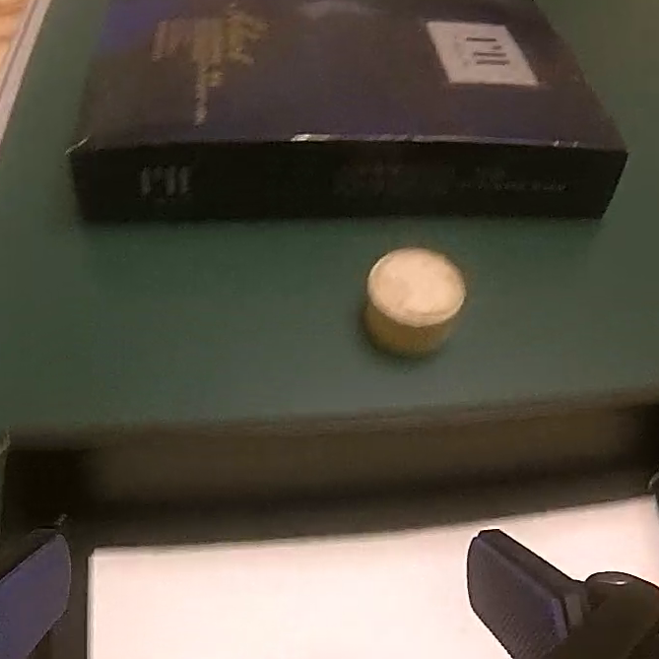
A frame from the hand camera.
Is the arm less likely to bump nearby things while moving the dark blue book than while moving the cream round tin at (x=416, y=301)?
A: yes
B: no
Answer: B
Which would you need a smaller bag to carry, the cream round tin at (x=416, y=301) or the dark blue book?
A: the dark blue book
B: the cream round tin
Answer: B
